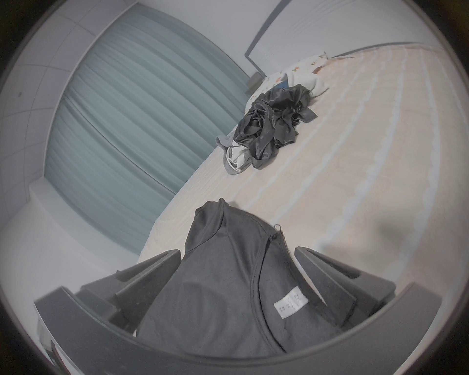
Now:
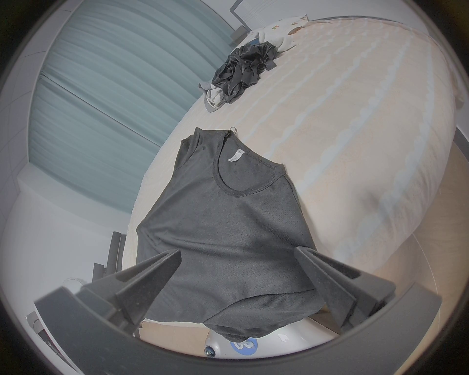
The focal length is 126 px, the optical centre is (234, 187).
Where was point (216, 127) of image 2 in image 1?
[244, 206]
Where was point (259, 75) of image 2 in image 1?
[295, 128]
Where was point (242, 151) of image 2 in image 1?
[304, 297]
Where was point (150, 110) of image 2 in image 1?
[166, 155]
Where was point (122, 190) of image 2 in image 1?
[130, 230]
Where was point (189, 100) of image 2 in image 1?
[206, 149]
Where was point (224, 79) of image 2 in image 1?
[250, 135]
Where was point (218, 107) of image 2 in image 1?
[240, 170]
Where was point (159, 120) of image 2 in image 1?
[175, 166]
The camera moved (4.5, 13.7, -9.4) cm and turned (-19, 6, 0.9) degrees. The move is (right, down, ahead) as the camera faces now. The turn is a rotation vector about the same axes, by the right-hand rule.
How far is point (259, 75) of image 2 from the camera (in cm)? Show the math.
In image 1: (295, 128)
Lens distortion: too large to triangulate
Depth ≈ 35.0 cm
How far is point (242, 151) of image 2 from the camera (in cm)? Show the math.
In image 1: (304, 297)
Lens distortion: too large to triangulate
Depth ≈ 22.3 cm
